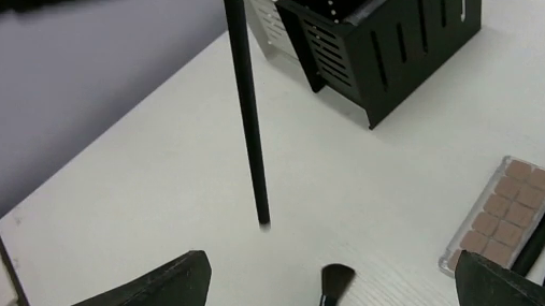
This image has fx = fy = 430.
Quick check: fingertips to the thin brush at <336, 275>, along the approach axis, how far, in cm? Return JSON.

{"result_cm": 12.1}

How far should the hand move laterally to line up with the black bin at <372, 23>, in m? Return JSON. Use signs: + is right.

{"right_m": 0.036}

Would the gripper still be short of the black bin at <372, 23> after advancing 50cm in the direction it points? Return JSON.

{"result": false}

